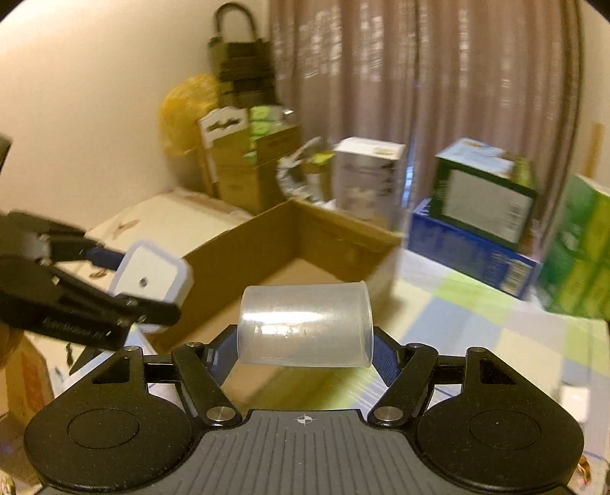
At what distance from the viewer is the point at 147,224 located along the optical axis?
4.150 feet

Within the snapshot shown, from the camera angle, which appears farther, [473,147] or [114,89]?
[114,89]

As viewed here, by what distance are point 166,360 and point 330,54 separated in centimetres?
179.5

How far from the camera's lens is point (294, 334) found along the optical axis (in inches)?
4.98

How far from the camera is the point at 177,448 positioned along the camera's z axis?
0.043 meters

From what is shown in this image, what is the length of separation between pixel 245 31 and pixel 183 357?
2.146 meters

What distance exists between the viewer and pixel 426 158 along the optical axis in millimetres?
1377

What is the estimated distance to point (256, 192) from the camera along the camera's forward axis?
1226mm

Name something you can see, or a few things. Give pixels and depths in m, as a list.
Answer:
- slippery plastic cup (305, 327): 0.127 m

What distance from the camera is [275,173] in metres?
1.277

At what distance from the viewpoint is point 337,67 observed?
1.375m

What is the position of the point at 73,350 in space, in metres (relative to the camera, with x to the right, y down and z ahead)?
(-0.705, 0.266, 0.624)

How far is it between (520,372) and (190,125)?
5.260ft

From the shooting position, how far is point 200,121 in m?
1.246

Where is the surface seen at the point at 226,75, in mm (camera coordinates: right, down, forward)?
(-481, -1158, 1423)

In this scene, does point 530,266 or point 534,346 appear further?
point 530,266

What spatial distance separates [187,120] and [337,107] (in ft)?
2.865

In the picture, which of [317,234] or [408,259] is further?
[408,259]
